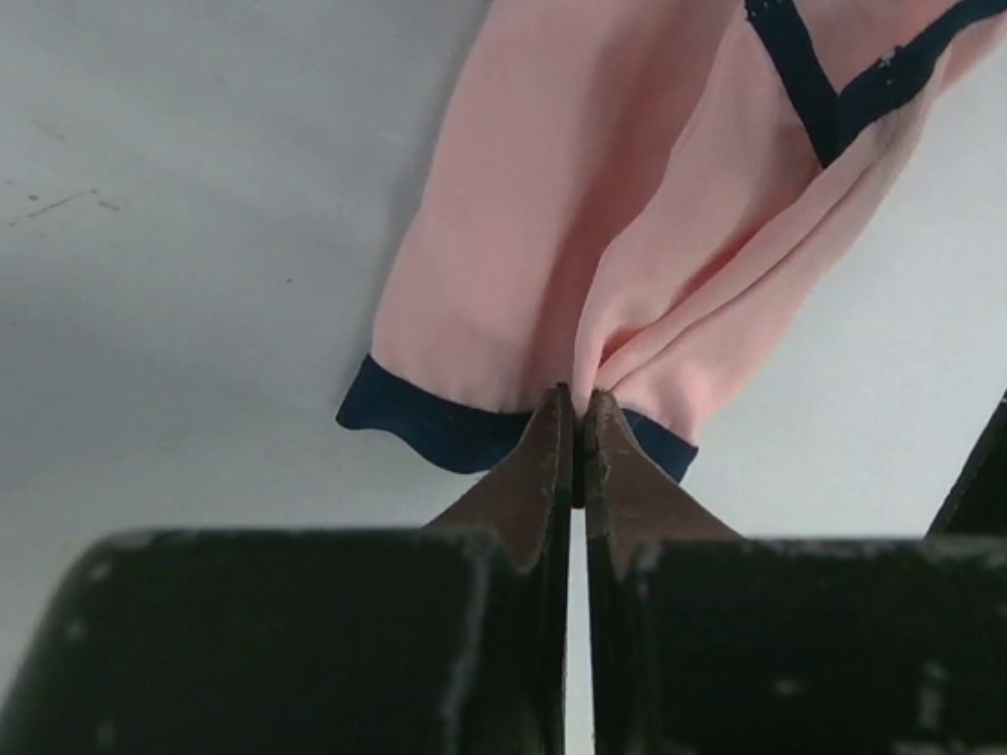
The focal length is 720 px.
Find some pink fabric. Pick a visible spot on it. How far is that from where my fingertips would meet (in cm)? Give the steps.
Where the fingertips would meet: pixel (579, 409), depth ≈ 14.9 cm
Pink fabric: pixel (628, 227), depth ≈ 15.1 cm
Ahead = object depth - fingertip depth = 15.1 - 14.9 = 0.2 cm
Right of the fingertips ≈ 1.0 cm
Down from the fingertips ≈ -3.8 cm
Distance = √(ahead² + right² + down²) = √(0.2² + 1.0² + (-3.8)²) = 3.9 cm
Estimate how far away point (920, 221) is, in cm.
20.5
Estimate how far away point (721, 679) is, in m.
0.031
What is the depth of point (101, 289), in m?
0.139
